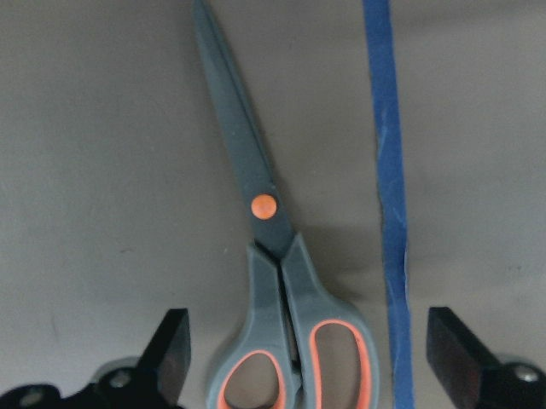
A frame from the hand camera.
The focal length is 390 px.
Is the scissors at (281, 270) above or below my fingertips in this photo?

Above.

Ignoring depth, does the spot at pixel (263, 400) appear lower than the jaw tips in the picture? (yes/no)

Yes.

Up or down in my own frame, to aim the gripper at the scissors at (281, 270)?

Up.

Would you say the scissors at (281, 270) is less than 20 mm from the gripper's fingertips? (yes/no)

No.

